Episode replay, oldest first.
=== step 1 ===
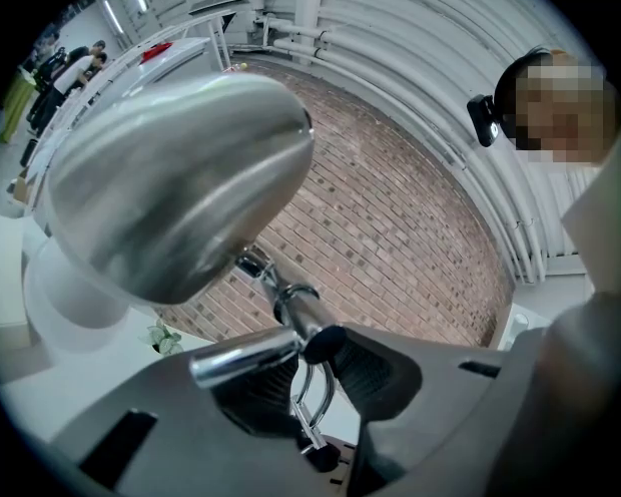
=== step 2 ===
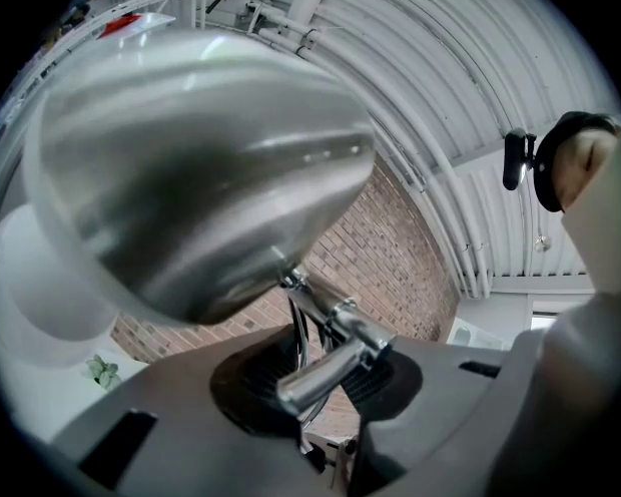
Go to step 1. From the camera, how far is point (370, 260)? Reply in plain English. I'd estimate 31.4 in.
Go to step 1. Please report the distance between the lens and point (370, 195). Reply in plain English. I'd say 33.3 in.
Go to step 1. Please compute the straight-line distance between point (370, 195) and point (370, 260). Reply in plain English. 15.1 in or so.
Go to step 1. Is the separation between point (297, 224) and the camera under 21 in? No.
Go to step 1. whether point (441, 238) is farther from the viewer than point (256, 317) Yes.
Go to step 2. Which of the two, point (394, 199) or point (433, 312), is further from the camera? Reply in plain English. Point (433, 312) is more distant.
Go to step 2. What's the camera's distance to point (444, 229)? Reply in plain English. Looks like 49.3 in.
